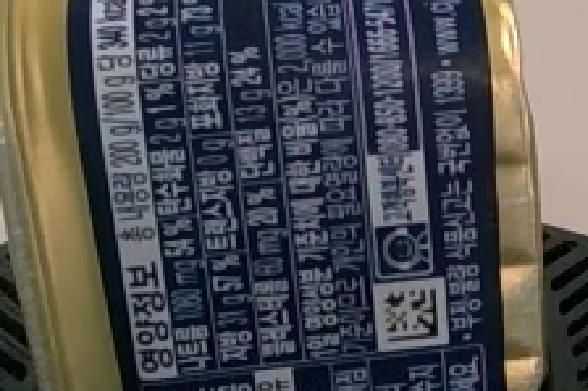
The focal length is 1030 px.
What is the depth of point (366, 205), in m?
0.094
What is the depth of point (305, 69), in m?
0.091
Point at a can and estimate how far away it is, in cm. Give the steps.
Location: (263, 153)
Edges: (39, 378), (542, 286)
Apparent size = sqrt((542 - 39)^2 + (378 - 286)^2) = 511 px
Physical size: about 4.8 cm
Depth = focal length * physical size / apparent size = 1030 * 4.8 / 511 = 9.7 cm
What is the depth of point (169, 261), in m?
0.093
